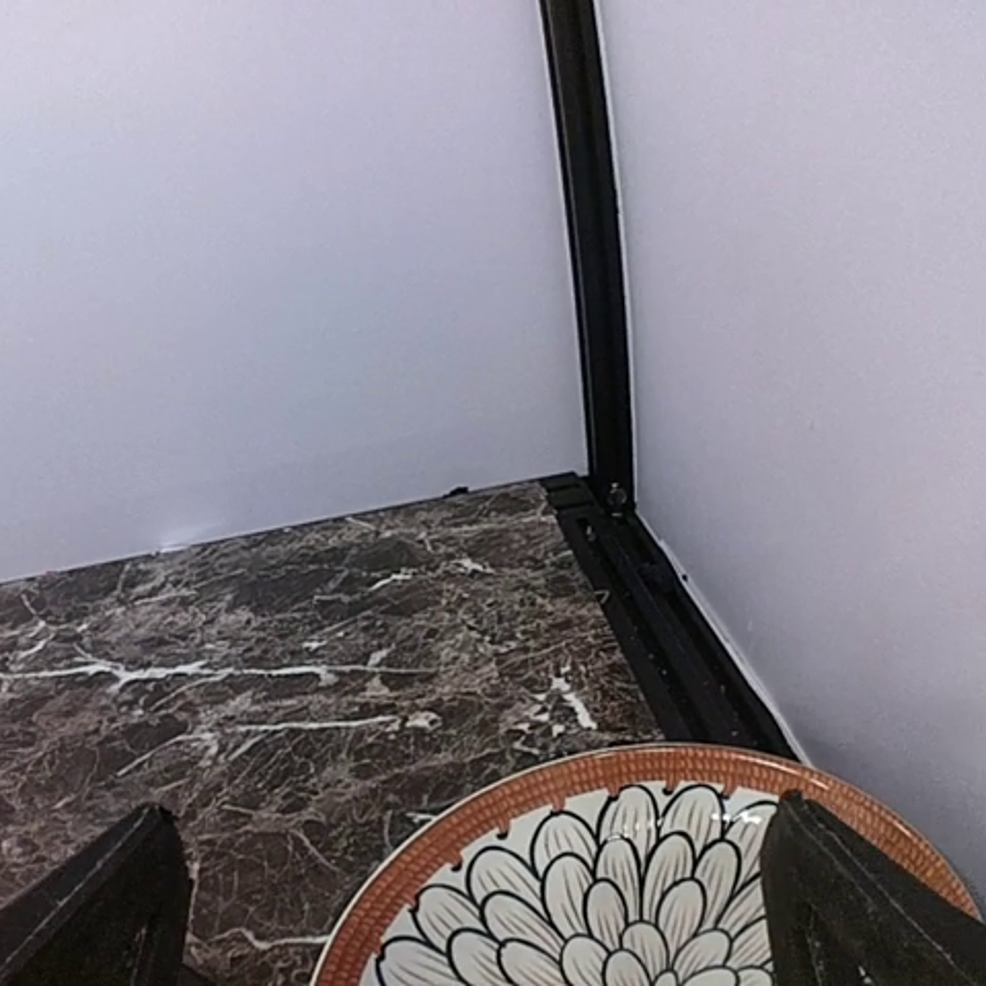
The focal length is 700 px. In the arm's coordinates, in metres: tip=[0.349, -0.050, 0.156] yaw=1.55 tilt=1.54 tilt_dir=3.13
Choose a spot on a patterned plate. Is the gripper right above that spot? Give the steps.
Patterned plate: at (600, 867)
Spot straight below the gripper: below the picture
Gap right in the picture ≈ 0.027 m
Gap up in the picture ≈ 0.080 m
Picture right, in the arm's axes = (cos(yaw), sin(yaw)) = (cos(1.55), sin(1.55)) = (0.021, 1.000)
Picture up, in the arm's axes = (-sin(yaw), cos(yaw)) = (-1.000, 0.021)
Move = gap right × picture right + gap up × picture up = 0.027 × (0.021, 1.000) + 0.080 × (-1.000, 0.021) = (-0.079, 0.029) m
New position = tip + move = (0.349, -0.050) + (-0.079, 0.029) = (0.270, -0.021) m
Length of the move = √((-0.079)² + 0.029²) = 0.084 m
Lined up (within 0.02 m)? 0.084 ≥ 0.02, so no
